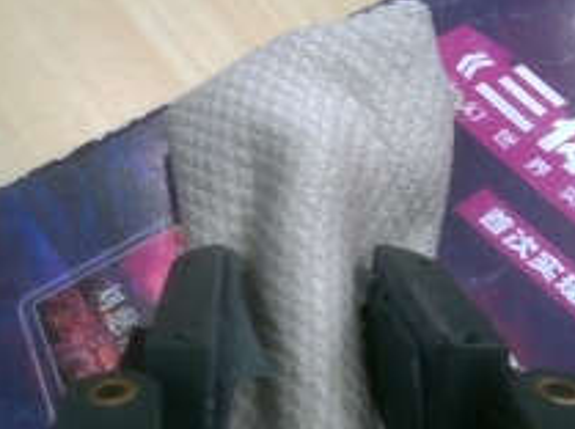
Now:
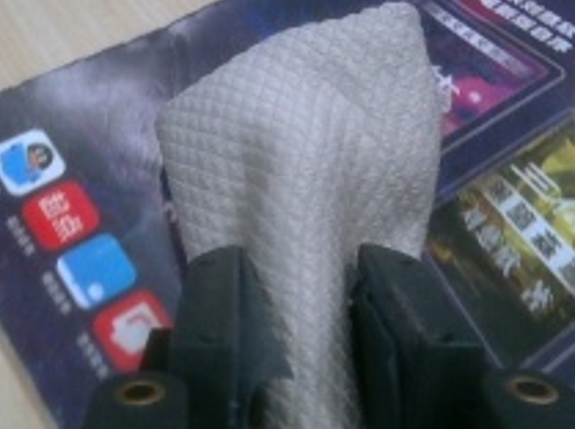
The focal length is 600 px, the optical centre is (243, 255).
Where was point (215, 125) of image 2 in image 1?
moved
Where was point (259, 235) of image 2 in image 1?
moved
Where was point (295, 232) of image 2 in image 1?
moved
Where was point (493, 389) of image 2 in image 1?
on the gripper
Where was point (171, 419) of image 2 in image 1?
on the gripper
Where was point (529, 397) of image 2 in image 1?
on the gripper
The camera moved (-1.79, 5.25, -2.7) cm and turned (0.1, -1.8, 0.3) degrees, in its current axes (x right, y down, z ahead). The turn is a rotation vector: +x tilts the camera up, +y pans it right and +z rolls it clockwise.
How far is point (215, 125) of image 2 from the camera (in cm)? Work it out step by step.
Same point in image 1: it moved, so can't triangulate
Estimated depth ~ 9.8 cm
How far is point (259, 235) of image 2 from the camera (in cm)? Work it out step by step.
Same point in image 1: it moved, so can't triangulate
Estimated depth ~ 9.2 cm
